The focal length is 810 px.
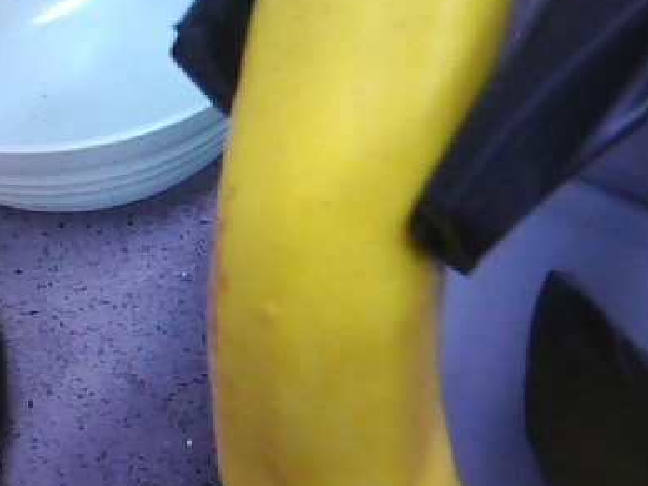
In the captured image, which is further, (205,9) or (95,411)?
(95,411)

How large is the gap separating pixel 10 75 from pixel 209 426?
197 millimetres

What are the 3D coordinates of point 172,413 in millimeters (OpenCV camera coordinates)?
(-58, 65, 316)

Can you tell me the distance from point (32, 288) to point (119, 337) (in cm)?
4.4

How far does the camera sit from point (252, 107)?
0.102 m

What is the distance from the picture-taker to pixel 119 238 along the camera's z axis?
35.4 cm

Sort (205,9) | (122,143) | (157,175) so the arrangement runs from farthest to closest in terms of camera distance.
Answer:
(157,175)
(122,143)
(205,9)

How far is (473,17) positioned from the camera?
0.318 ft

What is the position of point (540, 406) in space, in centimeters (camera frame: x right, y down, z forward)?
(2.7, 2.1, 10.7)

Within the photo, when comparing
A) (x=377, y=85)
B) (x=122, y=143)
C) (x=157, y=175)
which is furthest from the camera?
(x=157, y=175)

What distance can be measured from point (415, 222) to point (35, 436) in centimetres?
25.0

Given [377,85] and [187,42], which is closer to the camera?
[377,85]

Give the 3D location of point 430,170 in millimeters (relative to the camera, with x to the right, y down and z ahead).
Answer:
(13, -9, 98)

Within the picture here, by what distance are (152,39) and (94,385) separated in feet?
0.583

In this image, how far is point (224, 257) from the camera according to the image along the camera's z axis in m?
0.103

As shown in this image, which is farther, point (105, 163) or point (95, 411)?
point (95, 411)

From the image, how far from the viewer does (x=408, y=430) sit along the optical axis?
0.349ft

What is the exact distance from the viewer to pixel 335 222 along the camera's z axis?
0.096 m

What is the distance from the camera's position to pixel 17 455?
0.303 m

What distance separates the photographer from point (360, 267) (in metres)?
0.097

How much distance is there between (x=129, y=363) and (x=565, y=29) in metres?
0.262

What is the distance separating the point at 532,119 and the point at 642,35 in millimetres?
23

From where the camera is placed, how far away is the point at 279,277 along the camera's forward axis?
0.097 meters
